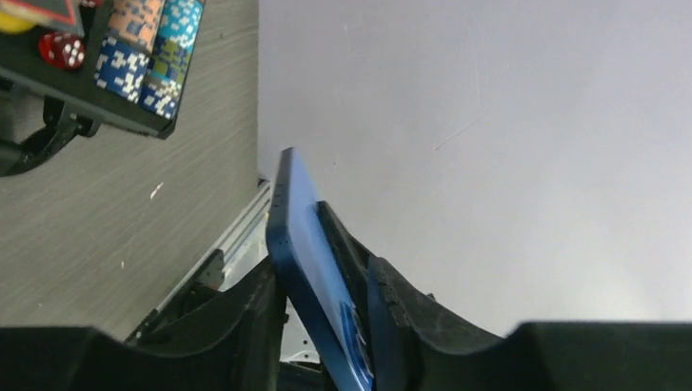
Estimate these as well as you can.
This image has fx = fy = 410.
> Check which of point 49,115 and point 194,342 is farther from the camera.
Point 49,115
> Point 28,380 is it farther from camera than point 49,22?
No
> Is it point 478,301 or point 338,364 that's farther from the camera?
Point 478,301
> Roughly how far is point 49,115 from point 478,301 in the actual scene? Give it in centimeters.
78.7 cm
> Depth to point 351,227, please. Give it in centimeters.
81.3 cm
